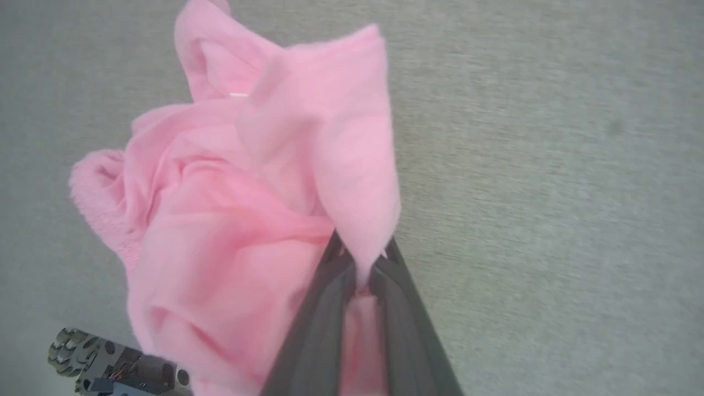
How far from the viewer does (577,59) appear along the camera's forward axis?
0.122 meters

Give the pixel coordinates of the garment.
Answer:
(248, 220)

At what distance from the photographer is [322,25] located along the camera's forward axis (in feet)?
0.496

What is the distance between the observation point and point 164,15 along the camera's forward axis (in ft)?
0.529

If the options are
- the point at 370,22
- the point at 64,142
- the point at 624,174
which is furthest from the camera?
the point at 64,142

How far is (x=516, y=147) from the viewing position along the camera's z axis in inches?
5.04

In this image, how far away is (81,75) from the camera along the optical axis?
174 mm

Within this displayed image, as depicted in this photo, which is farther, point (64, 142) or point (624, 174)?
point (64, 142)

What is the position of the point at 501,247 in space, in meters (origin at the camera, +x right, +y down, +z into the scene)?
(0.074, 0.024, 0.131)

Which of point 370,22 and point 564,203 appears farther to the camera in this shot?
point 370,22

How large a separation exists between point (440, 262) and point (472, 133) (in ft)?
0.218

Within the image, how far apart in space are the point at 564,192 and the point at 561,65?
60 millimetres

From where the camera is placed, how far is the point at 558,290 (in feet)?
0.424

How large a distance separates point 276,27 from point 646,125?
0.193 meters

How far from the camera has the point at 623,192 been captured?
119 mm

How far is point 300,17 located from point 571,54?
14.1cm

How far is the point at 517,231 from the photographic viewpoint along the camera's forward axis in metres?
0.129

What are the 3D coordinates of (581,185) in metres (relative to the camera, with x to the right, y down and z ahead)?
(0.107, -0.006, 0.122)
